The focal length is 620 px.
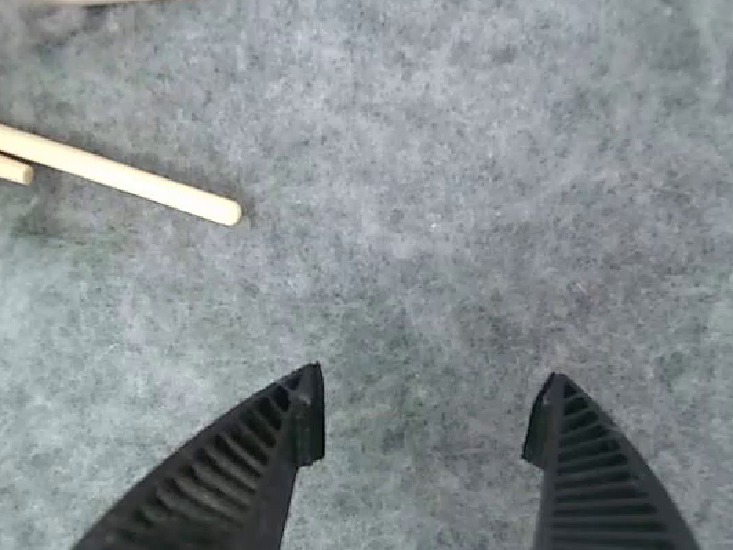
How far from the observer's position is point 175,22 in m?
0.151

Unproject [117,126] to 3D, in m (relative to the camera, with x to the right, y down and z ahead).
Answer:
(-0.058, -0.035, 0.148)

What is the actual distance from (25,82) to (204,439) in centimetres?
10.2

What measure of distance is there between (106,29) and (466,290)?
0.106 meters

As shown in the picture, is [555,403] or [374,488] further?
[374,488]

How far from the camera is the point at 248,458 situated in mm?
99

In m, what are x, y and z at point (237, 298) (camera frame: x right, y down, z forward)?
(-0.030, 0.005, 0.143)

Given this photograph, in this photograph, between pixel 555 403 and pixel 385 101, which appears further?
pixel 385 101

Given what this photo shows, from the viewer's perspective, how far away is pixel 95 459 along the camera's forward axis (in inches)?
5.49

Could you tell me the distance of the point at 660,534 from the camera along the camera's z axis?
85mm

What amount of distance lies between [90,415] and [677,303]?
5.35 inches

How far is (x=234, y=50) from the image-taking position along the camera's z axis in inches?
5.91

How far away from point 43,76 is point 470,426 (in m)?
0.129

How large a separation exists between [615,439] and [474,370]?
0.134 feet

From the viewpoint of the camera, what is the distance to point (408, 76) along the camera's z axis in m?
0.149

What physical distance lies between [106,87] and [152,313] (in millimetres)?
55

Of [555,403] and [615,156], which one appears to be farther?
[615,156]

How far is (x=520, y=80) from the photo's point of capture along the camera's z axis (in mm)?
148

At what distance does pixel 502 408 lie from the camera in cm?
14.0

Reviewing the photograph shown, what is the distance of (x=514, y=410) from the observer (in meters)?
0.140

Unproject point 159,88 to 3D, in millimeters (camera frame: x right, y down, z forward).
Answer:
(-49, -44, 149)
